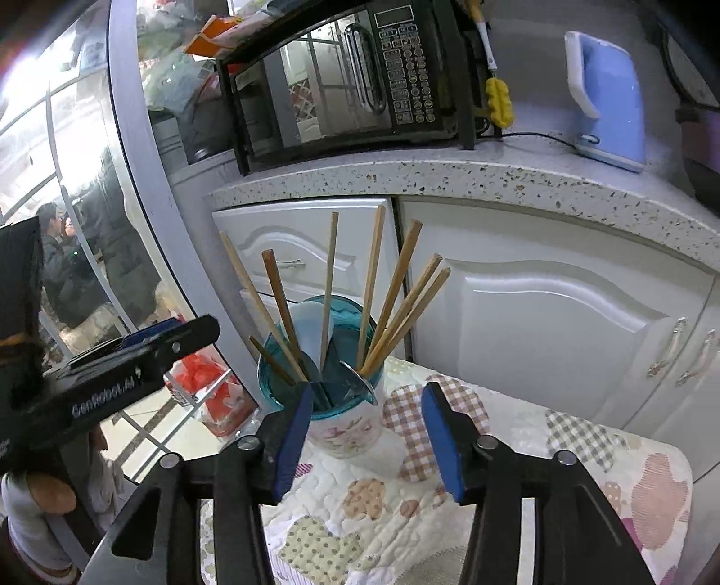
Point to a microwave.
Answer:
[342, 81]

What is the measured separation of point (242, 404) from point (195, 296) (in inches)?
17.80

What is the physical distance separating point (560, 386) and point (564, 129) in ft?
1.86

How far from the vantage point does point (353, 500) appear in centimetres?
24.5

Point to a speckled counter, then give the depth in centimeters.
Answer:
[450,180], 25.1 centimeters

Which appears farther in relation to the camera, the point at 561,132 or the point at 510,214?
the point at 561,132

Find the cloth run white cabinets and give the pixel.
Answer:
[563, 324]

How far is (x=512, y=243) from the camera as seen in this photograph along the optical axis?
0.898ft

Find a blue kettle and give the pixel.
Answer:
[608,99]

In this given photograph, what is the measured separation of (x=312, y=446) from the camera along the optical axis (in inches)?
12.05

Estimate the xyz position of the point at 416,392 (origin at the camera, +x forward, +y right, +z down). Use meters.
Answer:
(0.339, 0.068, 0.093)

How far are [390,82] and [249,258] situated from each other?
1.466 feet

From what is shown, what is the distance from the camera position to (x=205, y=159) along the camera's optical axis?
0.54 meters

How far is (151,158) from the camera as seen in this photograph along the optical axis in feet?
1.26

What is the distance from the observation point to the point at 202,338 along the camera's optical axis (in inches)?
5.86

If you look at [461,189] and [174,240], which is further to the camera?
[174,240]

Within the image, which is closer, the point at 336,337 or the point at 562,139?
the point at 336,337

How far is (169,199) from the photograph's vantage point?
0.46 meters

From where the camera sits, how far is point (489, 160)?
23.0cm

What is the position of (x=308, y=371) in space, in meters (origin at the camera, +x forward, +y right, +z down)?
(0.288, -0.058, 0.055)

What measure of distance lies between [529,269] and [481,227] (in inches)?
3.00
